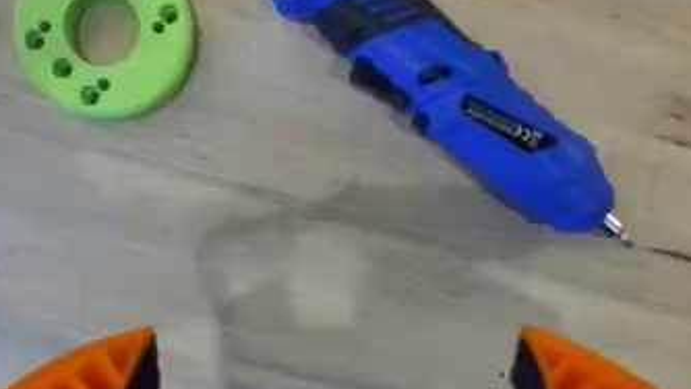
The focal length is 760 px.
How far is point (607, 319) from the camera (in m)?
0.44
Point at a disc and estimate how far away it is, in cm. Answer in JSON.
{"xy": [104, 25], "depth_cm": 40.2}
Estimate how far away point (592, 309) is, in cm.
44.3
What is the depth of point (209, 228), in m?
0.42
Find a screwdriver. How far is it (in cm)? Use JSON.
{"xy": [447, 94], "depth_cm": 38.8}
